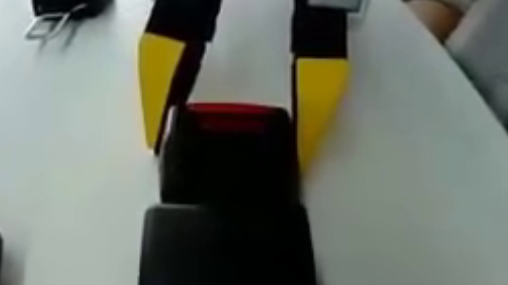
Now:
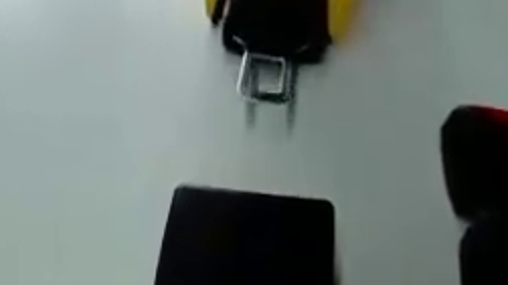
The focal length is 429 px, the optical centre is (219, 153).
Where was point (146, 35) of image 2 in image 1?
out of view
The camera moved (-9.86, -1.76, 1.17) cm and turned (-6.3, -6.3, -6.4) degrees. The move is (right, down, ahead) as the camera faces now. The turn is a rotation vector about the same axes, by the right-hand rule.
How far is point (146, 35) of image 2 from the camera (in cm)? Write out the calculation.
Match in image 1: out of view, so can't triangulate
Estimated depth: about 21.9 cm
